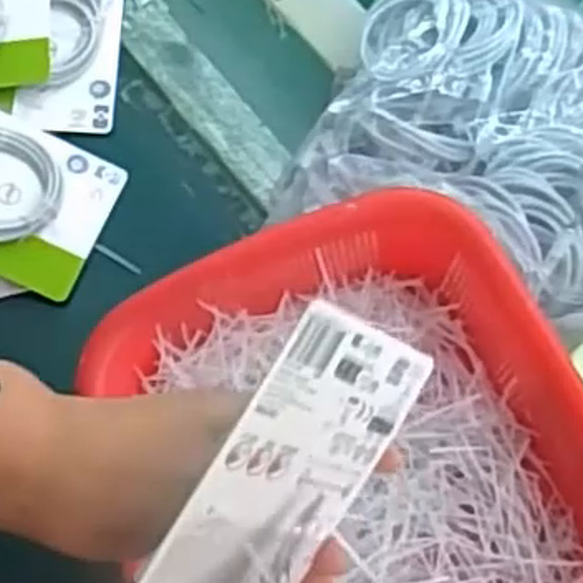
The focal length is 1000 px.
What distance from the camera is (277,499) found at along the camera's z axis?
1.286 ft

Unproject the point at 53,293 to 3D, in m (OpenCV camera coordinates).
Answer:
(-0.150, 0.001, 0.633)

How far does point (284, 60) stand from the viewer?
2.299 feet

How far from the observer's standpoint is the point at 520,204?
0.588 metres

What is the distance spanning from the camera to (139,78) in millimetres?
690

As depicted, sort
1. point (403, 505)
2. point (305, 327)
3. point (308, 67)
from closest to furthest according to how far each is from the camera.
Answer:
point (305, 327) → point (403, 505) → point (308, 67)

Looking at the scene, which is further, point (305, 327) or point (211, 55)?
point (211, 55)

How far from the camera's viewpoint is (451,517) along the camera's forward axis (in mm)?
562

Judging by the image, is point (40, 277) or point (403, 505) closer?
point (403, 505)

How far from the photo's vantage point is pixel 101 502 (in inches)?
14.94

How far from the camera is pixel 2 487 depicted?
0.369 m

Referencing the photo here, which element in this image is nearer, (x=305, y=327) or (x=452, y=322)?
(x=305, y=327)

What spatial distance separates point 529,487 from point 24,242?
0.335 meters

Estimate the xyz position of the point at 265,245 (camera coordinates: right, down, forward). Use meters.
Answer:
(-0.014, -0.026, 0.561)

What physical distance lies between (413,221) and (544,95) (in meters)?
0.136

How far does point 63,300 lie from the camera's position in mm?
635

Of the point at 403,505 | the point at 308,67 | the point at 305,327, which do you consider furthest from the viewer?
the point at 308,67

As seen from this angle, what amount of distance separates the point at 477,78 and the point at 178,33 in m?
0.226

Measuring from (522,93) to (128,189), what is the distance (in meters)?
0.262

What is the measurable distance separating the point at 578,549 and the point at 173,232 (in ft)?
1.007

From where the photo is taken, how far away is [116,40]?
69.4 centimetres

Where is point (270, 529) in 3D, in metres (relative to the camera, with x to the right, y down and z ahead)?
(-0.008, 0.091, 0.401)

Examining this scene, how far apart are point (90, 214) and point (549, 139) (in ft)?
0.961
